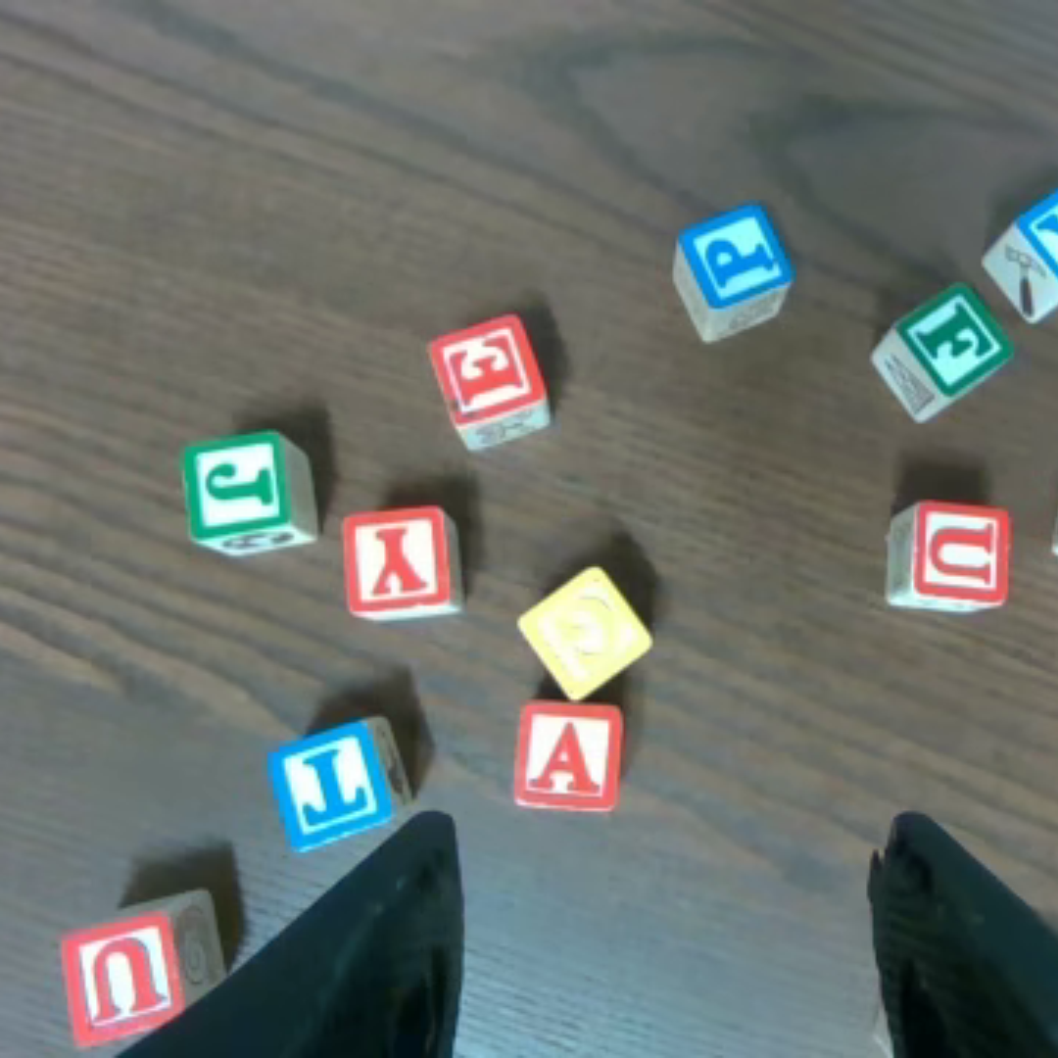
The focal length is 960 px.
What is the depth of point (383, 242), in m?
0.33
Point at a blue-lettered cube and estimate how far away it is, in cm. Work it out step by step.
Location: (339, 777)
Edges: (321, 732), (355, 832)
Span in the image = √((355 − 321)² + (832 − 732)²) = 106 px
Physical span ≈ 3.0 cm
Depth = focal length × physical span ÷ span in the image = 960 × 3.0 ÷ 106 = 27.2 cm
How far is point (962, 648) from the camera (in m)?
0.32
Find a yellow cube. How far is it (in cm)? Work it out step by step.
Location: (586, 633)
Edges: (554, 591), (615, 674)
Span in the image = √((615 − 554)² + (674 − 591)²) = 103 px
Physical span ≈ 3.1 cm
Depth = focal length × physical span ÷ span in the image = 960 × 3.1 ÷ 103 = 28.9 cm
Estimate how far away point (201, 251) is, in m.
0.33
